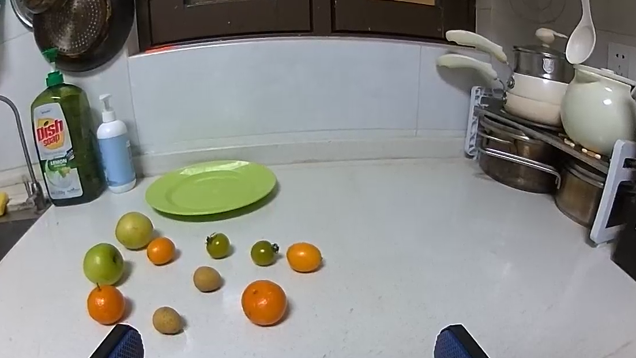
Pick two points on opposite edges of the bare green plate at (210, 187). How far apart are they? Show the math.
Real size ≈ 22.1 cm
Edges: (145, 197), (277, 181)
Apparent size = √((277 - 145)² + (197 - 181)²) = 133 px
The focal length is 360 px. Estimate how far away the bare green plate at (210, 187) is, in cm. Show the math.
Depth = focal length × real size / apparent size = 360 × 22.1 / 133 = 59.8 cm
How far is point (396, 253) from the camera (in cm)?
42.3
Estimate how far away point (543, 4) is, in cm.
52.3
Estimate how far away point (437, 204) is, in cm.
54.0
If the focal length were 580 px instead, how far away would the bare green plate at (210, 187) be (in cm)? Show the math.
Depth = focal length × real size / apparent size = 580 × 22.1 / 133 = 96.4 cm
